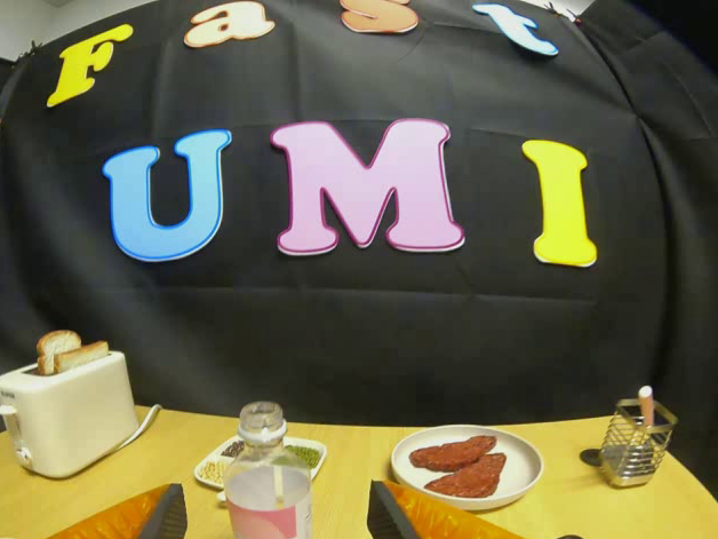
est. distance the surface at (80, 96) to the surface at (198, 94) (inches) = 16.5
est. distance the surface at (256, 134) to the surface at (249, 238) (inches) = 9.9
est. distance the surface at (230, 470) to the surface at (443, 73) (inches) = 33.7
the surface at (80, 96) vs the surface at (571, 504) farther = surface at (80, 96)
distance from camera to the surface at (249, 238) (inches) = 27.1
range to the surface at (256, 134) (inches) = 27.5
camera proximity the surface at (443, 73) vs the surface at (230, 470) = surface at (230, 470)
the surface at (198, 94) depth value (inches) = 28.0
